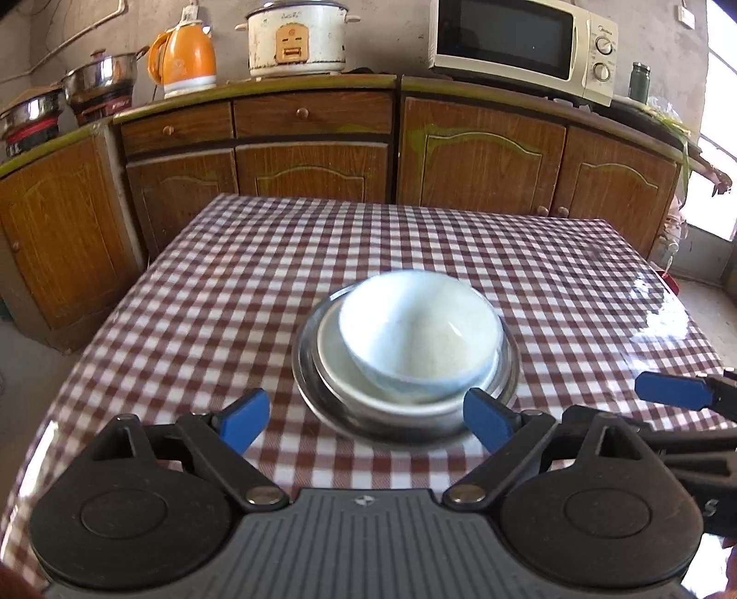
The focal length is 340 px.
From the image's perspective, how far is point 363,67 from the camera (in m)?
0.911

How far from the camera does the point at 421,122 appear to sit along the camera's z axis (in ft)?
2.137

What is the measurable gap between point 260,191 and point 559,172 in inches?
28.78

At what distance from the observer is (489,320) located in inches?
10.94

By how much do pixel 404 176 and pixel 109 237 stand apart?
2.895 ft

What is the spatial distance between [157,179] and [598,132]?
3.732ft

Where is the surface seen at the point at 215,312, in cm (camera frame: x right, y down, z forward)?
(-18.5, -0.2, 39.2)

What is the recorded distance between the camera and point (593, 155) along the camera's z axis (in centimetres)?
62.0

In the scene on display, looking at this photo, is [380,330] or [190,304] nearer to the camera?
[380,330]

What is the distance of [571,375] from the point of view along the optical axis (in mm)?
327

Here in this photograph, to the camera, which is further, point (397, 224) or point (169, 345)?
point (397, 224)

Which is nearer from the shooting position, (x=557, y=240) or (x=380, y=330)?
(x=380, y=330)

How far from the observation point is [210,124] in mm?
684

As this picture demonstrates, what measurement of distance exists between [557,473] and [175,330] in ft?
1.324

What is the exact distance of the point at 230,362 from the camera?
33.5 cm

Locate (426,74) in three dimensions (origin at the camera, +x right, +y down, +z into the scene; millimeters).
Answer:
(199, -809, 945)

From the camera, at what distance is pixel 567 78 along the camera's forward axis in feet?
1.877
